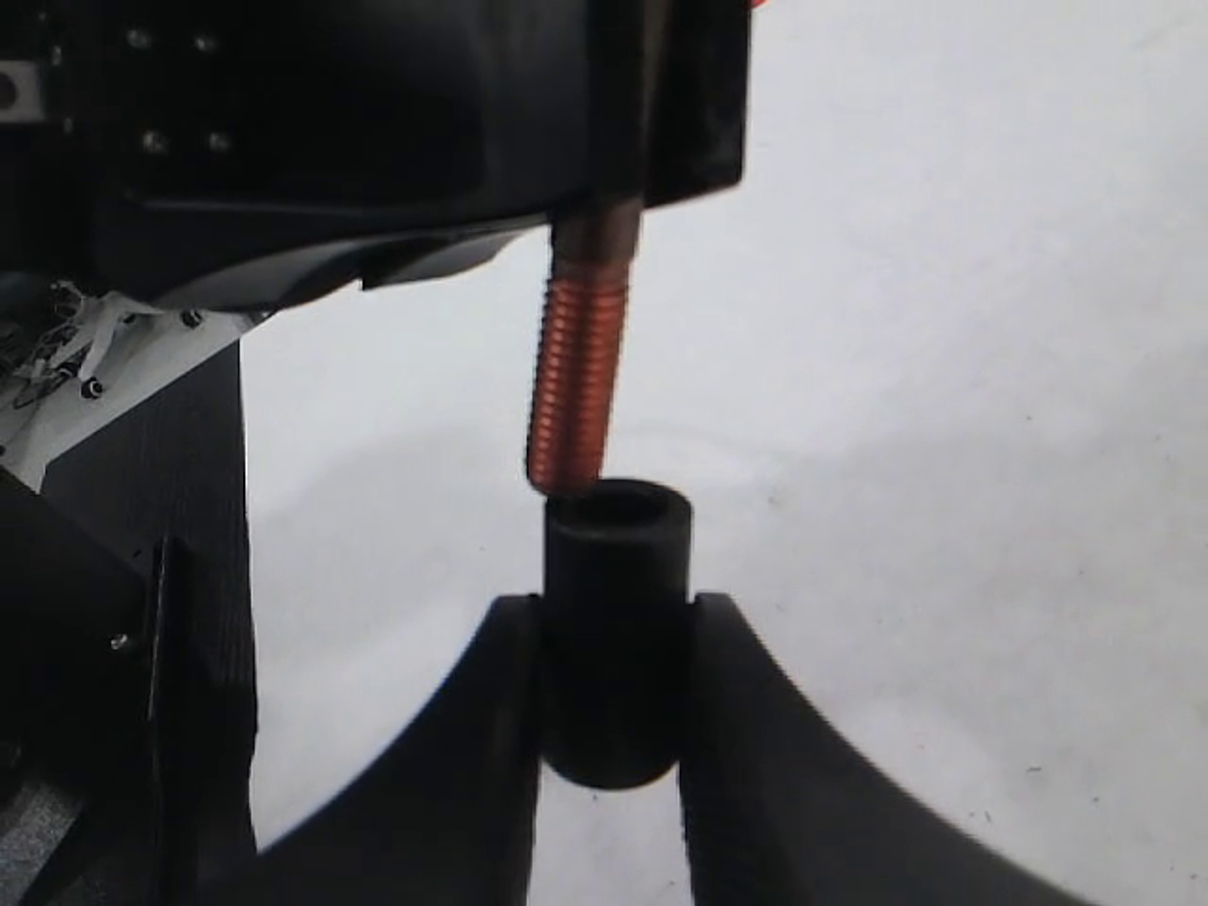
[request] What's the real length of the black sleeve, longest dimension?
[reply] 36 millimeters.
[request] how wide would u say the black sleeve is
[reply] 17 millimeters.
